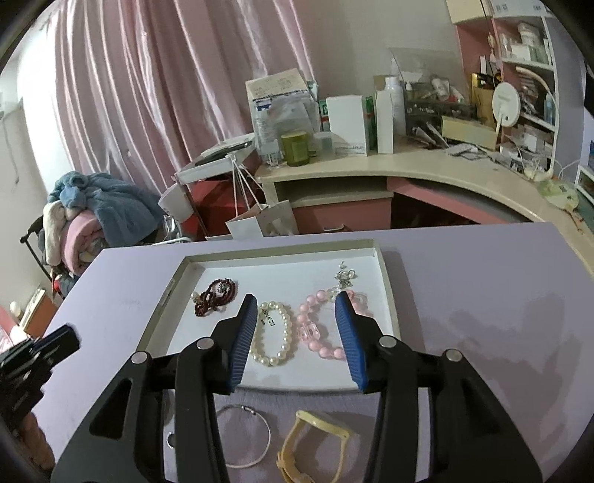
Query: Need depth of point x=300, y=256 from the camera. Report lengths in centimetres.
Result: 31.9
Query: Verify: point x=394, y=272 has smaller depth from the camera than point x=182, y=193.
Result: yes
Query: Distance of point x=146, y=182 from the lens? Report lengths in centimetres.
Result: 105.0
